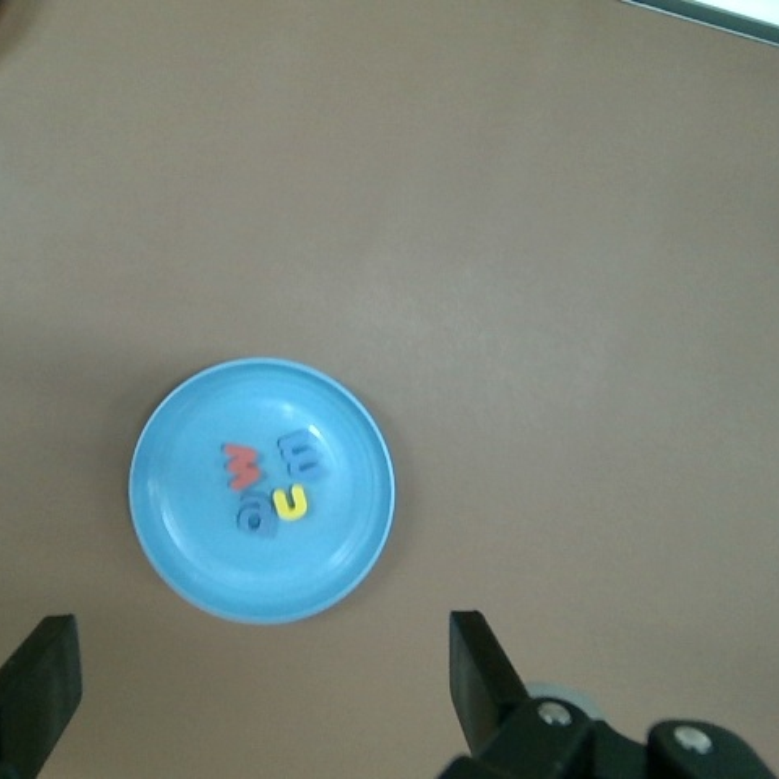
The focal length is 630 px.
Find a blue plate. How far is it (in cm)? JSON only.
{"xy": [262, 469], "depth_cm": 48.1}
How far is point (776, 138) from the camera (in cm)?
46.1
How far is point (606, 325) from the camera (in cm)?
47.1
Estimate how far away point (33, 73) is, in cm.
47.9
